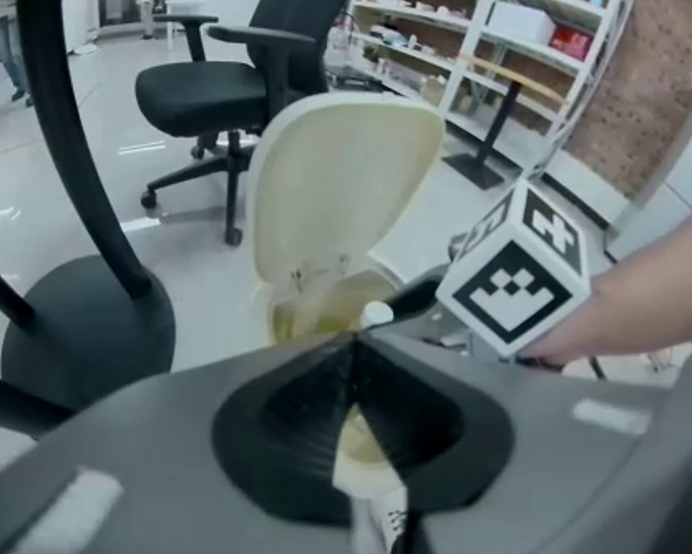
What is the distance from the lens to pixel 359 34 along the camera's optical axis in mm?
2175

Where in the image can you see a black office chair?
(249, 63)

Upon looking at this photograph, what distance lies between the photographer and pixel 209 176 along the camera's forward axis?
937 millimetres

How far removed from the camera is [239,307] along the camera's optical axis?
689 millimetres

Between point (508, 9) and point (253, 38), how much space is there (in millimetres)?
2142

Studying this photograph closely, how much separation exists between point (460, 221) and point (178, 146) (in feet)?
4.823

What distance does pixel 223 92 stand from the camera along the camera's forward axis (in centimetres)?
47.5

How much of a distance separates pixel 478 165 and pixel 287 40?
1.593 m

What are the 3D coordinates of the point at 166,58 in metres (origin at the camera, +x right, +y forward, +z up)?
(-2.299, 1.938, 2.568)

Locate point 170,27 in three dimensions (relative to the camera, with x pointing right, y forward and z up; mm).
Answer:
(-2568, 1946, 3335)

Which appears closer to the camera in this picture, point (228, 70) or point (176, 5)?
point (228, 70)

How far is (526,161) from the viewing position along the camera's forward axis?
5.102 ft

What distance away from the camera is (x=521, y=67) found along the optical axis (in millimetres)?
1498

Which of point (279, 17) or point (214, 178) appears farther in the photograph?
point (214, 178)

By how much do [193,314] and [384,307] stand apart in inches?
23.11

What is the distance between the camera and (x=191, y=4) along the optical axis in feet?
5.878

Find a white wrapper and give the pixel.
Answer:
[370,470]

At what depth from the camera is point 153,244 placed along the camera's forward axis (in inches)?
27.97

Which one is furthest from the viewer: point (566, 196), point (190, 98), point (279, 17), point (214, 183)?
point (566, 196)
